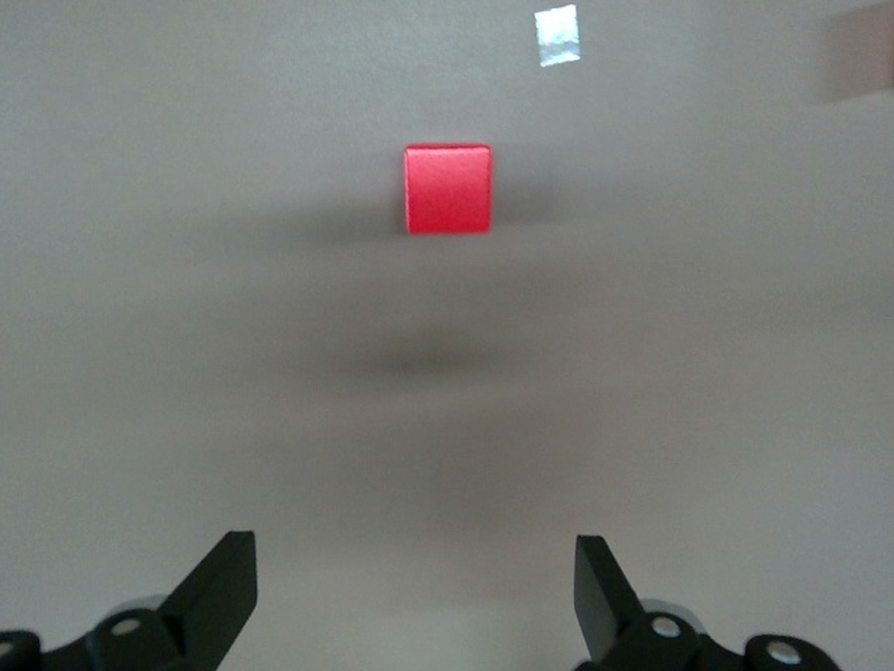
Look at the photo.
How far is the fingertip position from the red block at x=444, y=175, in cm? 21.0
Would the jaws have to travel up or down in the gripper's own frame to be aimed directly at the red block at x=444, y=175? up
